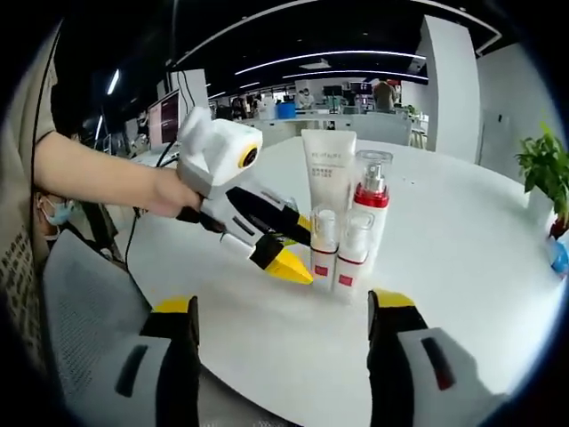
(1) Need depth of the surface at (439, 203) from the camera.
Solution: I'd say 35.3 centimetres.
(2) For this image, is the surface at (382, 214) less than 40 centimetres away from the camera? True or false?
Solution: true
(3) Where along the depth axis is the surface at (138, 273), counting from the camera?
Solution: That's 27.5 centimetres.
